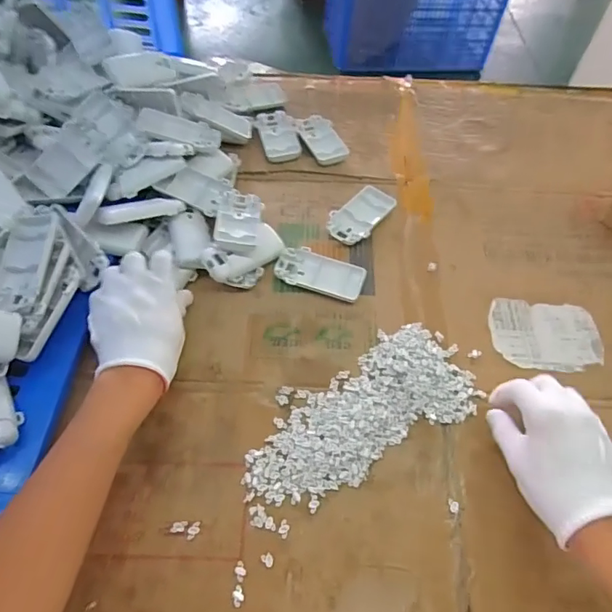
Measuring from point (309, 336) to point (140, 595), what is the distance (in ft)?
0.871

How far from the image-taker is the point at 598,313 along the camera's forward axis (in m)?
0.554

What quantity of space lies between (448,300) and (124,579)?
1.327 feet

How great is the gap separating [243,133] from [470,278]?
0.347 meters

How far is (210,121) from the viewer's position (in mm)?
623

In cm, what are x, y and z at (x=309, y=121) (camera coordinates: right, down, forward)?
(0.5, -25.5, 69.0)

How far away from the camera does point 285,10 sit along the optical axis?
205.3 cm

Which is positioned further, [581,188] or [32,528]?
[581,188]

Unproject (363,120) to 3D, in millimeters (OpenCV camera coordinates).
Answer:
(81, -265, 711)

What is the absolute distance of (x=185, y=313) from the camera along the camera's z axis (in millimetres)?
510

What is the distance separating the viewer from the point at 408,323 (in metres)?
0.527

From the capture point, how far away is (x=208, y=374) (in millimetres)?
478

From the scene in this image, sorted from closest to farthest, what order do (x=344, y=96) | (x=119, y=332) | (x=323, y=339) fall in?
(x=119, y=332) → (x=323, y=339) → (x=344, y=96)

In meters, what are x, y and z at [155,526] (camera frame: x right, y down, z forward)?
(-0.125, 0.182, 0.416)

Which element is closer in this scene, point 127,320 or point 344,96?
point 127,320

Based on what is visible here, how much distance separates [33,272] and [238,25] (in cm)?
189.4

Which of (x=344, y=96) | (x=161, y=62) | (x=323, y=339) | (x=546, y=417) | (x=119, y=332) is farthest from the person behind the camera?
(x=344, y=96)

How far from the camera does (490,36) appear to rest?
173.3 cm

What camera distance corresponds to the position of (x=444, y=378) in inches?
19.13

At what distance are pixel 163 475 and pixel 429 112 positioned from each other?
0.602m

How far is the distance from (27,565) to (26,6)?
1.992 feet

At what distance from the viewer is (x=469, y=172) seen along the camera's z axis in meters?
0.658
